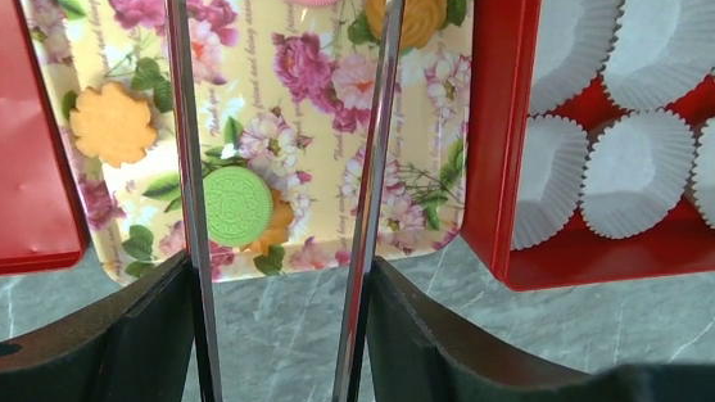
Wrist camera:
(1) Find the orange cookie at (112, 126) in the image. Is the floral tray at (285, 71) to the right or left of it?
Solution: right
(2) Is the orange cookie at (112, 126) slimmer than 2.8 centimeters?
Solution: no
